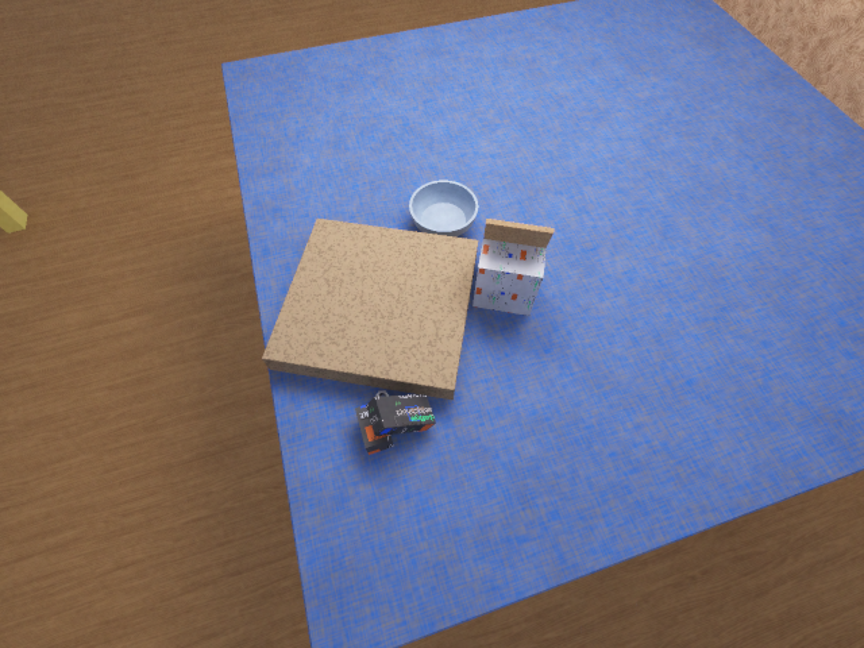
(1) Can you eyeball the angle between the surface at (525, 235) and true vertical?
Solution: Approx. 17°.
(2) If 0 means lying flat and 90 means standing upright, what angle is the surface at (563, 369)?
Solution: Approx. 0°.
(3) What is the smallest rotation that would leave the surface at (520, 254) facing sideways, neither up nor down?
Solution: Approx. 90°.
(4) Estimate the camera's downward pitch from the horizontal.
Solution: Approx. 61°.
